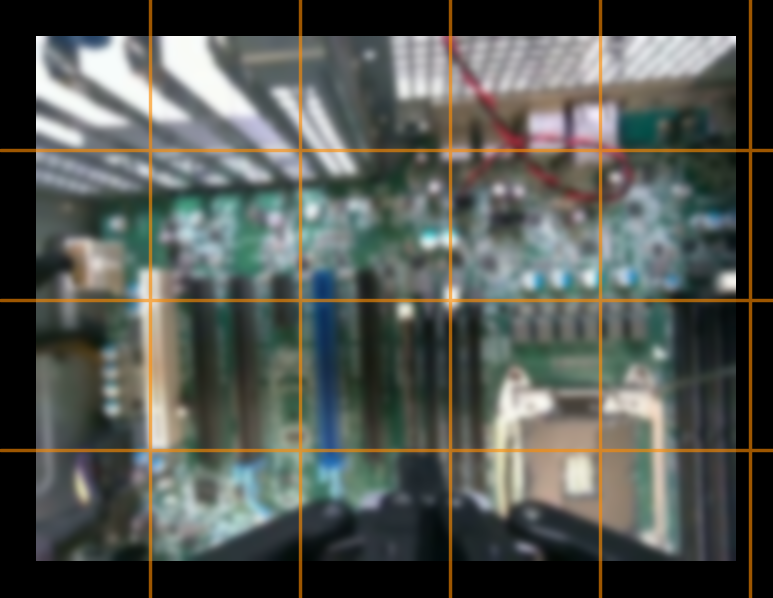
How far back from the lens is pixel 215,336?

Pixel 215,336 appears at a camera distance of 21.2 cm.

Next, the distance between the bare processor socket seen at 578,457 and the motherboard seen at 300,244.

The 3D distance between the bare processor socket seen at 578,457 and the motherboard seen at 300,244 comes to 16.6 cm.

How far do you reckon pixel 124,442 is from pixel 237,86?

Going straight from pixel 124,442 to pixel 237,86 covers 18.4 cm.

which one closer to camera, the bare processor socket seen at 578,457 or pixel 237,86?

Of the bare processor socket seen at 578,457 and pixel 237,86, the lower depth value goes to pixel 237,86.

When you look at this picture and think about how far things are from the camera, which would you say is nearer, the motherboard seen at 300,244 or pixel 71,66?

When the motherboard seen at 300,244 and pixel 71,66 are compared by distance to the camera, the closer is pixel 71,66.

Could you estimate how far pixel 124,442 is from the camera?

The distance between the lens and pixel 124,442 is 21.0 cm.

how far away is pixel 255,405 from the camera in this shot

Measured from the camera, pixel 255,405 is 20.9 cm away.

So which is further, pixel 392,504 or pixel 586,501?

Ranking pixel 392,504 and pixel 586,501 by depth, the farther comes out as pixel 586,501.

